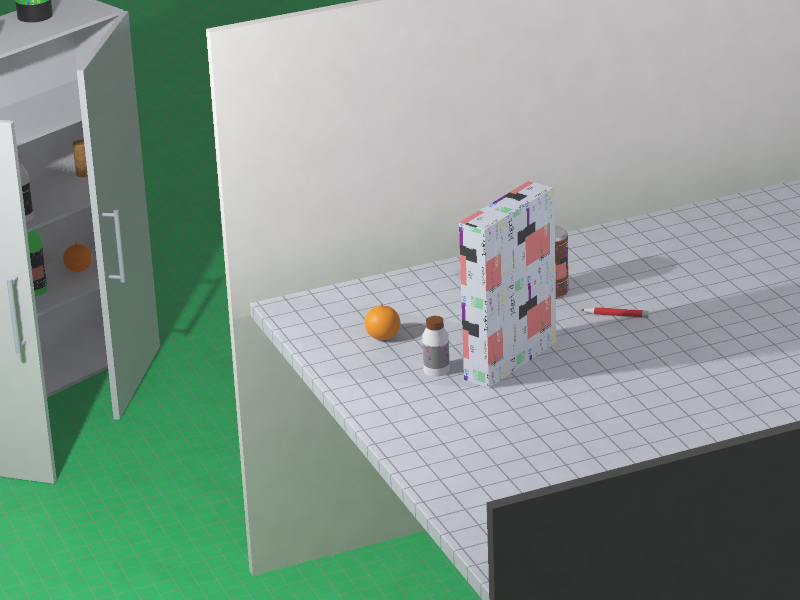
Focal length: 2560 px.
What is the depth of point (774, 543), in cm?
393.0
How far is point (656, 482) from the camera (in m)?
3.786
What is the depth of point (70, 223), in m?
5.828
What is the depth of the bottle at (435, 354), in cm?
456.5
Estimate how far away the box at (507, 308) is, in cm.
446.2
